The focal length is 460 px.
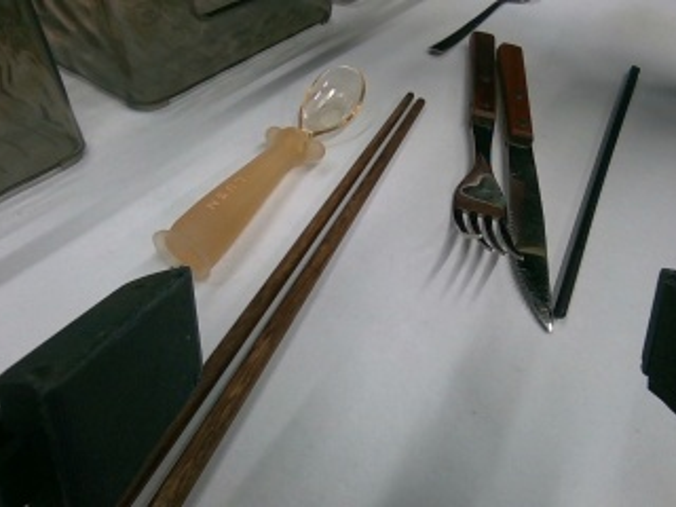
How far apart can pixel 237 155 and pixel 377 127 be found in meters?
0.069

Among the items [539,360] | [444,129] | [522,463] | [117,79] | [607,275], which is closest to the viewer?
[522,463]

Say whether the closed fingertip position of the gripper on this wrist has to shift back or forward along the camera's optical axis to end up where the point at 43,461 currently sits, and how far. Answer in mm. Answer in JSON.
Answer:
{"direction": "back", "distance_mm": 55}

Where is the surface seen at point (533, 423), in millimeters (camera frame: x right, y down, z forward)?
(60, 52, 136)

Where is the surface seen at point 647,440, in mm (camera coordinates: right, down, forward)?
(98, 59, 135)

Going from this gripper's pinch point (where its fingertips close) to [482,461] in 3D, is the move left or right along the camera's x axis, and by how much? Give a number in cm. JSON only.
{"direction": "right", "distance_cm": 2.1}

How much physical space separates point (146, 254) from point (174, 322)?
9.4cm

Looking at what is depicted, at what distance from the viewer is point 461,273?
0.171m

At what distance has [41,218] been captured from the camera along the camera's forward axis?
0.558 feet

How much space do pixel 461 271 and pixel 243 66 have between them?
161 mm

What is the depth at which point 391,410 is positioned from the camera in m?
0.135

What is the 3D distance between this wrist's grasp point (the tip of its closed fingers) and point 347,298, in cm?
5.1

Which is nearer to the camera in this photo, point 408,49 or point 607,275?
point 607,275

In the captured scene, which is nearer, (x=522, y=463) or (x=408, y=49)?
(x=522, y=463)

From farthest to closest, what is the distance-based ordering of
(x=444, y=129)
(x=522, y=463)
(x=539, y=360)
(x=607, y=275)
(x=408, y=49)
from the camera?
1. (x=408, y=49)
2. (x=444, y=129)
3. (x=607, y=275)
4. (x=539, y=360)
5. (x=522, y=463)

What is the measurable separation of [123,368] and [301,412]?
72 millimetres

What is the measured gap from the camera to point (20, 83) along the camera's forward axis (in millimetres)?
157

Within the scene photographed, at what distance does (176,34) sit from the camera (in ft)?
0.664

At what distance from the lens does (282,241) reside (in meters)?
0.173

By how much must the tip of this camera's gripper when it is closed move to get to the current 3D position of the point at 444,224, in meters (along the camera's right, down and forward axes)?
(0.024, -0.019, 0.074)

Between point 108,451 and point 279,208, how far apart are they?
126mm

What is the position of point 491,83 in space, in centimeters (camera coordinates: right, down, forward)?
(8.5, -9.4, 24.6)

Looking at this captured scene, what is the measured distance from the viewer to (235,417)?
0.429 ft

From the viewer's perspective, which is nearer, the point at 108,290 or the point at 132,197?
the point at 108,290

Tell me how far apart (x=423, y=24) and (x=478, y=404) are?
265mm

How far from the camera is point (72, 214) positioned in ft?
0.566

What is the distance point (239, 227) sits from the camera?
0.546 ft
